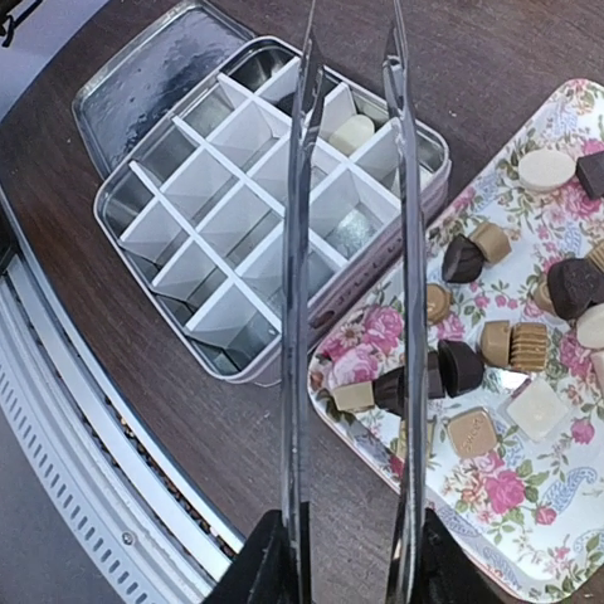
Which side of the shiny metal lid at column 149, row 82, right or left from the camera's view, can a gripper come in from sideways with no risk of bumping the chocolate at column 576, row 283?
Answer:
left
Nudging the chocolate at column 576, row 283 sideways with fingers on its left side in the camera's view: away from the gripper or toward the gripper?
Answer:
away from the gripper
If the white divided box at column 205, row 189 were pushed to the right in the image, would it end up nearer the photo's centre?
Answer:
yes
